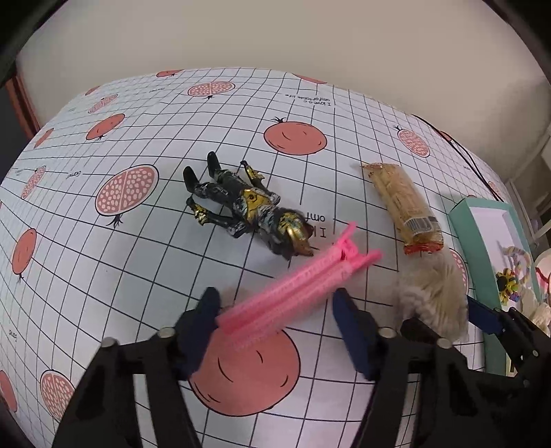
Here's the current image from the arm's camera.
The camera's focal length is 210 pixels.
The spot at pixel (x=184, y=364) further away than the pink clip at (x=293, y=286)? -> nope
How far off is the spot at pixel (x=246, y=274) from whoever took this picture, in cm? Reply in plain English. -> From the lens, the spot at pixel (x=246, y=274) is about 13.5 cm away.
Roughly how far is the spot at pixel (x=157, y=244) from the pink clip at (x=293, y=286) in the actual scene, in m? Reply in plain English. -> The segment joining the spot at pixel (x=157, y=244) and the pink clip at (x=293, y=286) has a length of 0.101 m.
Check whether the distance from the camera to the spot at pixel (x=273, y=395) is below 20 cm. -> yep
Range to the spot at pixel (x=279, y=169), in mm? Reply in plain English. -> The camera sees the spot at pixel (x=279, y=169) at a depth of 182 mm.
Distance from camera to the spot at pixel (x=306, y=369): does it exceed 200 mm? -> nope
